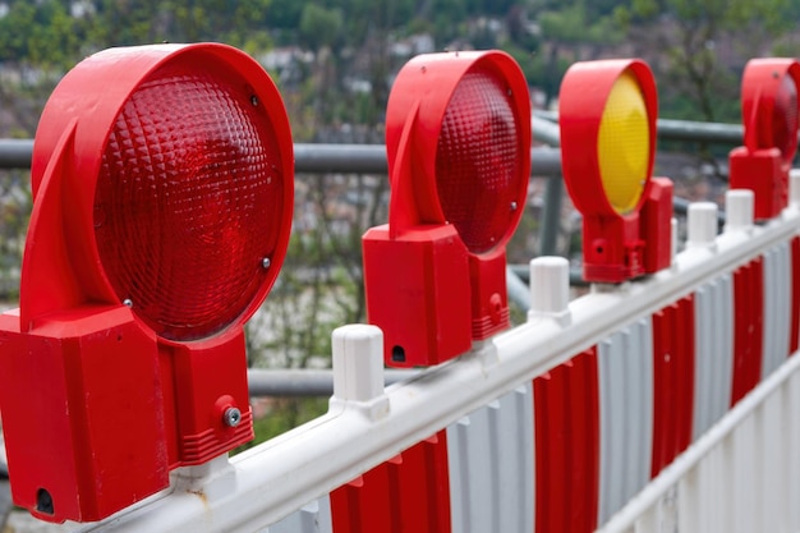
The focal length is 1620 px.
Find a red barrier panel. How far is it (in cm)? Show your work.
Location: (672, 381)
Edges: (657, 474), (677, 301)
Apparent size = sqrt((677 - 657)^2 + (474 - 301)^2) = 174 px
True size: about 21.7 cm
Distance = focal length * true size / apparent size = 1620 * 21.7 / 174 = 202.0 cm
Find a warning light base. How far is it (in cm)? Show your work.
Location: (418, 294)
Edges: (407, 231), (432, 363)
Apparent size = sqrt((432 - 407)^2 + (363 - 231)^2) = 134 px
True size: about 12.7 cm
Distance = focal length * true size / apparent size = 1620 * 12.7 / 134 = 153.5 cm
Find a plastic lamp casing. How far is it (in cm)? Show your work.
Location: (447, 205)
Edges: (422, 363), (473, 54)
Apparent size = sqrt((473 - 422)^2 + (363 - 54)^2) = 313 px
True size: about 30.1 cm
Distance = focal length * true size / apparent size = 1620 * 30.1 / 313 = 155.8 cm
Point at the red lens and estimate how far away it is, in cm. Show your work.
Location: (189, 200)
Edges: (182, 338), (197, 69)
Apparent size = sqrt((197 - 182)^2 + (338 - 69)^2) = 269 px
True size: about 21.1 cm
Distance = focal length * true size / apparent size = 1620 * 21.1 / 269 = 127.1 cm
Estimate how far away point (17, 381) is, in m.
1.20
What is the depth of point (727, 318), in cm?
219.3
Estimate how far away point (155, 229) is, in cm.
125.1
